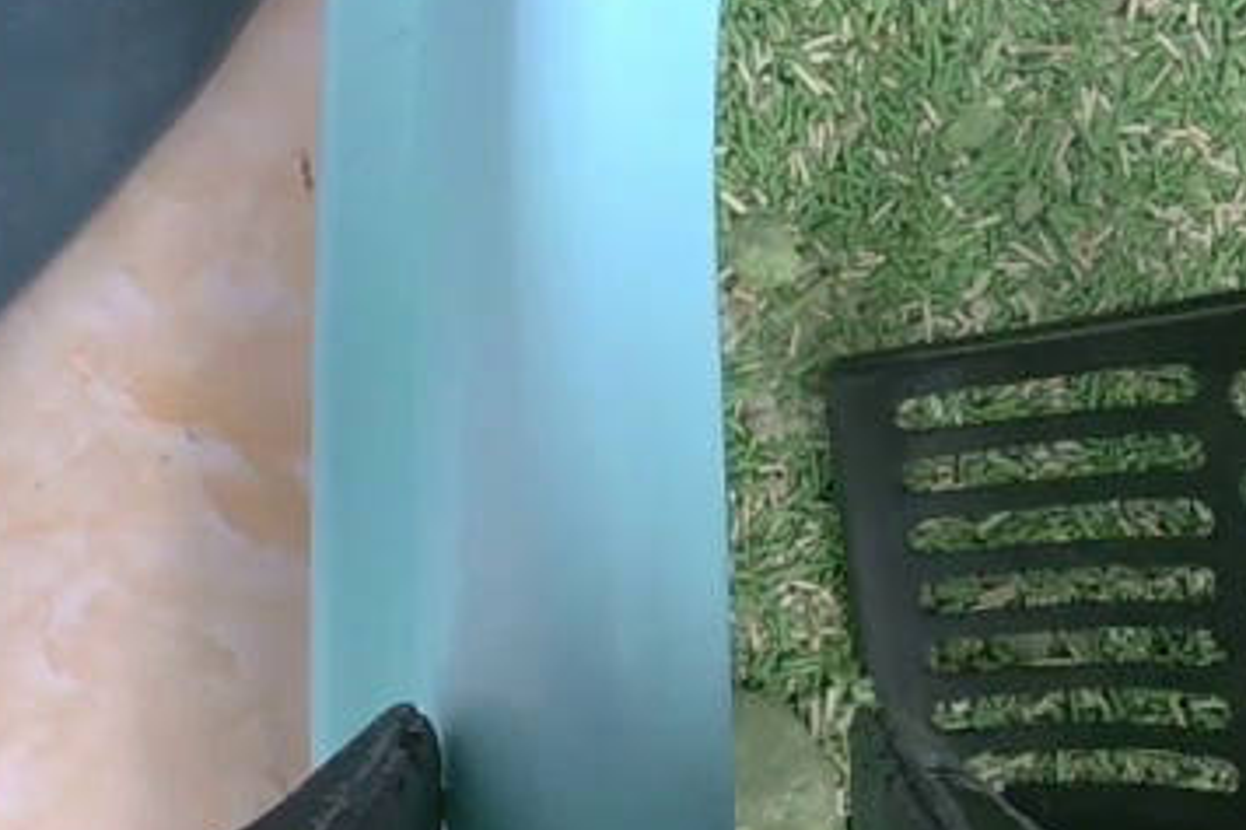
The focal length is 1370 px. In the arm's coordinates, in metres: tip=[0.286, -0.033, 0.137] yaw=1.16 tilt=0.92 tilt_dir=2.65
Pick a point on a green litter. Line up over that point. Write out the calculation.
Green litter: pixel (1055, 68)
Where the gripper would land: (649, 745)
Error right in the image: about 0.089 m
Error up in the image: about 0.121 m
Image right, in the arm's axes = (cos(yaw), sin(yaw)) = (cos(1.16), sin(1.16)) = (0.399, 0.917)
Image up, in the arm's axes = (-sin(yaw), cos(yaw)) = (-0.917, 0.399)
Move = error right * image right + error up * image up = 0.089 * (0.399, 0.917) + 0.121 * (-0.917, 0.399) = (-0.075, 0.130) m
Goal = tip + move = (0.286, -0.033) + (-0.075, 0.130) = (0.211, 0.097) m
Length of the move = sqrt((-0.075)^2 + 0.130^2) = 0.150 m
Lined up already (within 0.02 m)? 0.150 >= 0.02, so no
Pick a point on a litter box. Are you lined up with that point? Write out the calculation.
Litter box: pixel (519, 530)
Where the gripper would land: (649, 745)
Error right in the image: about -0.015 m
Error up in the image: about 0.021 m
Image right, in the arm's axes = (cos(yaw), sin(yaw)) = (cos(1.16), sin(1.16)) = (0.399, 0.917)
Image up, in the arm's axes = (-sin(yaw), cos(yaw)) = (-0.917, 0.399)
Move = error right * image right + error up * image up = -0.015 * (0.399, 0.917) + 0.021 * (-0.917, 0.399) = (-0.025, -0.005) m
Goal = tip + move = (0.286, -0.033) + (-0.025, -0.005) = (0.261, -0.038) m
Length of the move = sqrt((-0.025)^2 + (-0.005)^2) = 0.025 m
Lined up (within 0.02 m)? 0.025 >= 0.02, so no
